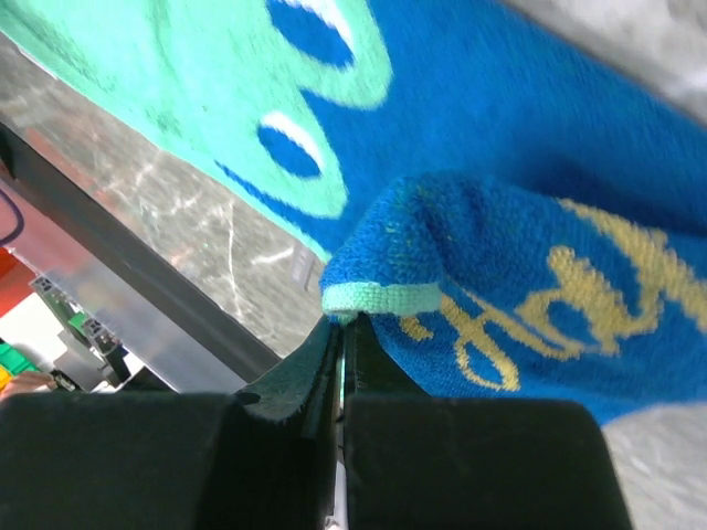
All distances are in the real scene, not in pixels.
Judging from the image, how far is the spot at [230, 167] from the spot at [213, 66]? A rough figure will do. about 5 centimetres
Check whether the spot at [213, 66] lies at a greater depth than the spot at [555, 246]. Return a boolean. true
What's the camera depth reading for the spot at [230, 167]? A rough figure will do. about 19 centimetres
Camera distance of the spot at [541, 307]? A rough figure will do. about 13 centimetres
